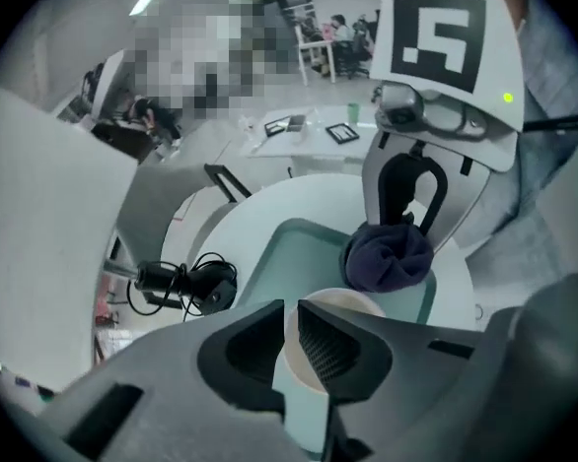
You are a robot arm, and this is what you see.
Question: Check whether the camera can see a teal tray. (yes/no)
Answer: Yes

